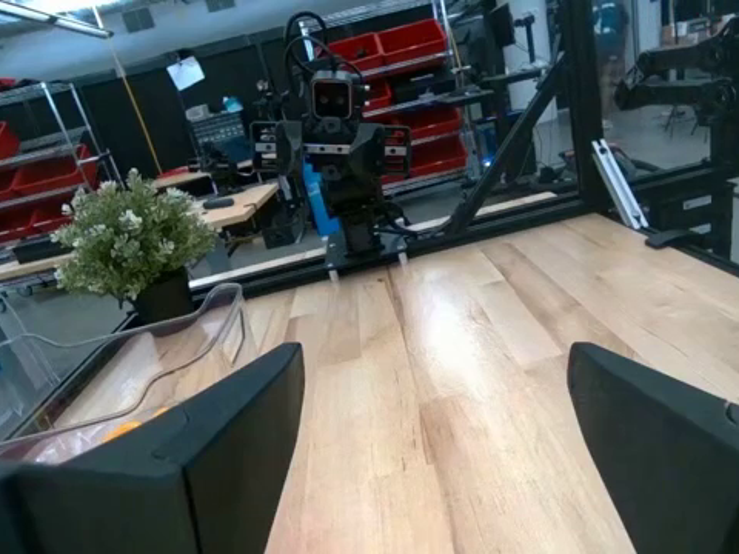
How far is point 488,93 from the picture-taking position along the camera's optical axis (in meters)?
3.414

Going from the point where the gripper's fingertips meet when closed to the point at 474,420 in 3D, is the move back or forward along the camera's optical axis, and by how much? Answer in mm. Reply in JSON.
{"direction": "forward", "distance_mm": 271}

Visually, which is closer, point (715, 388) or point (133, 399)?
point (715, 388)

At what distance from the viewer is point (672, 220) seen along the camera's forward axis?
760 millimetres

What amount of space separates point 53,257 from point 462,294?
1.907 m

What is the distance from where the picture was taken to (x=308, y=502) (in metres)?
0.345

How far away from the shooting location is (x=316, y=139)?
579 mm

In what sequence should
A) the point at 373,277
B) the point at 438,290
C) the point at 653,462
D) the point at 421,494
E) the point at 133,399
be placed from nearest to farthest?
1. the point at 653,462
2. the point at 421,494
3. the point at 133,399
4. the point at 438,290
5. the point at 373,277

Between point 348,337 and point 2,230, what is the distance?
13.490ft

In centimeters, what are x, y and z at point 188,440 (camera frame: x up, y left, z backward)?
(-2.1, 2.3, -6.5)

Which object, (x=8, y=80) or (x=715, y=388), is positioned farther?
(x=8, y=80)

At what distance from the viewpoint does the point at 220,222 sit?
6.287 ft

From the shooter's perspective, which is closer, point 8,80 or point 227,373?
point 227,373

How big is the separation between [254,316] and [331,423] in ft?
1.017

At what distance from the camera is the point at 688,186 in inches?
29.53

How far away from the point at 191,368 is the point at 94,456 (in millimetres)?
562

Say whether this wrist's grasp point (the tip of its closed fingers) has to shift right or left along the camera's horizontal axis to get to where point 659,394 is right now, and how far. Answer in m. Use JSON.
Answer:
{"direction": "right", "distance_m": 0.030}

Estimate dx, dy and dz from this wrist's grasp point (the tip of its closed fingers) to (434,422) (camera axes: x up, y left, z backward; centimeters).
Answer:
(-9.5, -3.6, -28.2)

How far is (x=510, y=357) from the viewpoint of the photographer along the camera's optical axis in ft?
1.466

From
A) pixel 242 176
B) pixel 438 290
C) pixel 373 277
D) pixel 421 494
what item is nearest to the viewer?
pixel 421 494

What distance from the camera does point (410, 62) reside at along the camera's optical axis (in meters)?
3.507

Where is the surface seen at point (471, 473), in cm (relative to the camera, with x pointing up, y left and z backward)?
(-13.2, -6.9, -33.1)

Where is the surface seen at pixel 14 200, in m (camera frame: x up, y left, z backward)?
(0.538, 2.499, -3.623)

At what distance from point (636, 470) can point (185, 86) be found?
4.179 meters

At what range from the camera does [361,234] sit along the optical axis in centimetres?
75.4

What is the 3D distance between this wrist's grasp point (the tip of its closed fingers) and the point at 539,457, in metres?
0.261

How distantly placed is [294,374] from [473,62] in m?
4.003
